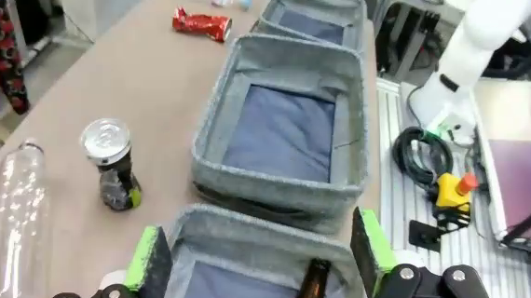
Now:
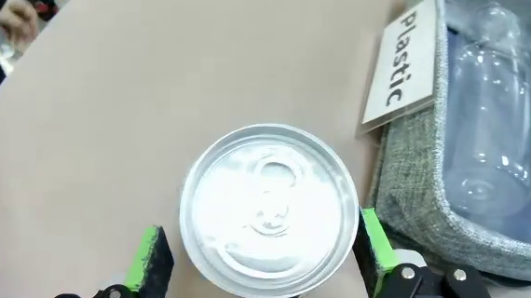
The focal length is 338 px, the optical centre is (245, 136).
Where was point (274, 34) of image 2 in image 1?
[153, 106]
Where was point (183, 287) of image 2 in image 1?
[100, 216]
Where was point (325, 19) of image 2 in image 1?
[183, 94]
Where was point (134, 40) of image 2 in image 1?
[83, 112]
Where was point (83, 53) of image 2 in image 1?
[57, 119]
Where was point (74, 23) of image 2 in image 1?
[52, 105]
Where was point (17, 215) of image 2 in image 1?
[23, 191]
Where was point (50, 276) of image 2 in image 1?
[38, 216]
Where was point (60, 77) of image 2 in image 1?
[46, 130]
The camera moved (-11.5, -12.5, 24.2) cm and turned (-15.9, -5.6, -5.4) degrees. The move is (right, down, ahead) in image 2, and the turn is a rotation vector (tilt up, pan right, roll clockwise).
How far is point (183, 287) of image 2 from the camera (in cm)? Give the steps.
Same point in image 1: (100, 216)
Lens distortion: too large to triangulate
Estimated depth: about 19.8 cm
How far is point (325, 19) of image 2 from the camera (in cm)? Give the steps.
Same point in image 1: (183, 94)
Lens distortion: too large to triangulate
Estimated depth: about 30.3 cm
